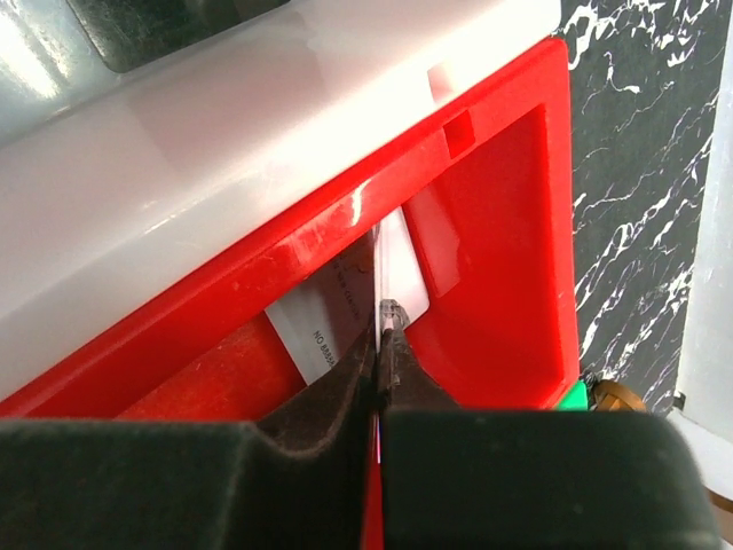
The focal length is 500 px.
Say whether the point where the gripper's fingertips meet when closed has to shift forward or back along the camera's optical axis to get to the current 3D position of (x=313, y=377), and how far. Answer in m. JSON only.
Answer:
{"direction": "forward", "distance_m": 0.035}

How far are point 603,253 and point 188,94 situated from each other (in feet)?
0.974

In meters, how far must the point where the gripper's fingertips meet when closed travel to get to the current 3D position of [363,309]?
0.035

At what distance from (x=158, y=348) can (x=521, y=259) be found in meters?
0.104

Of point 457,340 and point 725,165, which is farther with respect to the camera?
point 725,165

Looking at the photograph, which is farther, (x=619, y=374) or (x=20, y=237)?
(x=619, y=374)

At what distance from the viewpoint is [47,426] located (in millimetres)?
35

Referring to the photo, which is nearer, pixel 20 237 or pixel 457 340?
pixel 20 237

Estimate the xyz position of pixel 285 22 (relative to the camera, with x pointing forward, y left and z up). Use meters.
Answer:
(0.121, 0.019, 0.061)

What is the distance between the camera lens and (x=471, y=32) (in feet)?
0.278

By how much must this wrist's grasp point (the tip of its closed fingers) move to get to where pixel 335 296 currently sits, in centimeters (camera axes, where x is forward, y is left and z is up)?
(2.5, 1.4, 1.2)

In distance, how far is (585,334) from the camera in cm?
35.4

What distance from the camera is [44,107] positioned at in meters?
0.117

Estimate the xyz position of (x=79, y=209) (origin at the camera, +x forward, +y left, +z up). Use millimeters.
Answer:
(73, 40, 9)

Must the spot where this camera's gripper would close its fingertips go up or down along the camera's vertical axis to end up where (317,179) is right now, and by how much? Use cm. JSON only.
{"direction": "up", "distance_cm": 3.4}

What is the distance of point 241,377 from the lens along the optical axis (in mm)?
176

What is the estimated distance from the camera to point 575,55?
23.0 centimetres

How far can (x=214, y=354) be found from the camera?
16.6cm

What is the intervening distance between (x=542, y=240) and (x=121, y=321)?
0.333ft

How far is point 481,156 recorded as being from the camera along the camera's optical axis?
127 millimetres

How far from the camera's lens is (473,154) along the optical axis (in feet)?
0.427

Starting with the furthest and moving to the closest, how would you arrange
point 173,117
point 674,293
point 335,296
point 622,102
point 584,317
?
1. point 674,293
2. point 584,317
3. point 622,102
4. point 335,296
5. point 173,117

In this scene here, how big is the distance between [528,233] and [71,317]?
107mm

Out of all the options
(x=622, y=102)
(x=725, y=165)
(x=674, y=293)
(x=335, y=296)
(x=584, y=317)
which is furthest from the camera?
(x=674, y=293)

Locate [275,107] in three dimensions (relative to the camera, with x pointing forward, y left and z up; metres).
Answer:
(0.079, 0.014, 0.026)

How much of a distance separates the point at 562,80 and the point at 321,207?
0.204ft

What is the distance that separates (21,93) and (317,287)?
91 mm
